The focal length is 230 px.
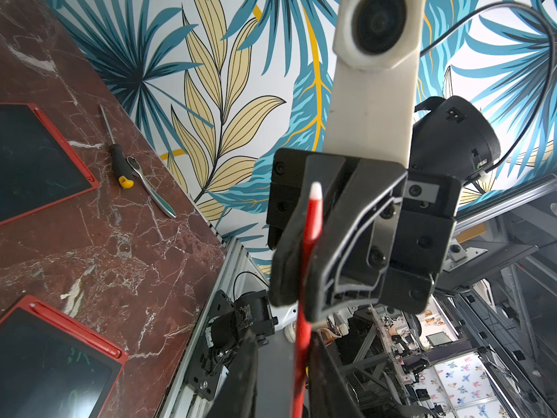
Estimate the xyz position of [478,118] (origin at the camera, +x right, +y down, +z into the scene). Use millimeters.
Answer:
(138, -58, 158)

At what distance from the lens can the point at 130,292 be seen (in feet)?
1.249

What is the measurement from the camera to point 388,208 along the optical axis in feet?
0.357

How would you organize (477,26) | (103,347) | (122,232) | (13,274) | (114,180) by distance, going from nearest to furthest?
(13,274), (103,347), (122,232), (114,180), (477,26)

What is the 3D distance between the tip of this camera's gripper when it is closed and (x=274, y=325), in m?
0.356

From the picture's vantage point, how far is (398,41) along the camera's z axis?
0.098 metres

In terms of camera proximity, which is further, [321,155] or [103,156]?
[103,156]

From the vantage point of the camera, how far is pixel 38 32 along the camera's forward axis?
1.428 ft

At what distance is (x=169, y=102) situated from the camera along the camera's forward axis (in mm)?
605

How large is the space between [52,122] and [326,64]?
542mm

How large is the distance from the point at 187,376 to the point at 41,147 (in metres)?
0.407

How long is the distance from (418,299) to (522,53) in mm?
719

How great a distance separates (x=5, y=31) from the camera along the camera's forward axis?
1.256ft

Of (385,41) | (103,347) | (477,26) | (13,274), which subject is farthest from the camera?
(477,26)

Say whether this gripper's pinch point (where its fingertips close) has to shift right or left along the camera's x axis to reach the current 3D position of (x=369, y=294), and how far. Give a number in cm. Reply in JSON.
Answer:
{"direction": "right", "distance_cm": 4.0}

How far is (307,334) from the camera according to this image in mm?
80

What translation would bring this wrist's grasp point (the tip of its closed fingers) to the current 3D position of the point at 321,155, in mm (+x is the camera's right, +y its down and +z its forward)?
(21, -76, 27)

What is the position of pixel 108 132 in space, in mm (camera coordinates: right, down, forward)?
(-349, -147, 483)

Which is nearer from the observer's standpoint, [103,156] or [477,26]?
[103,156]

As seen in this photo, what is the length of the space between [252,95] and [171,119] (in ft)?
0.745

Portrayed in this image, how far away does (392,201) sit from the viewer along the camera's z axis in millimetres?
108

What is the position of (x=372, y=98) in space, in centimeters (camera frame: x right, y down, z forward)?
(4.9, -5.3, 12.0)

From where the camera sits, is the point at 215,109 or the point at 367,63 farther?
the point at 215,109

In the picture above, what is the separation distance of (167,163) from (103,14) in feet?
1.102

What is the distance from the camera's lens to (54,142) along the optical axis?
372 mm

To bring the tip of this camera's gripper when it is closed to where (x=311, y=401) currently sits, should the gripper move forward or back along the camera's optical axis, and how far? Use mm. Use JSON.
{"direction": "back", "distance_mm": 18}

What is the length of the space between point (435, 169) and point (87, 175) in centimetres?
49.4
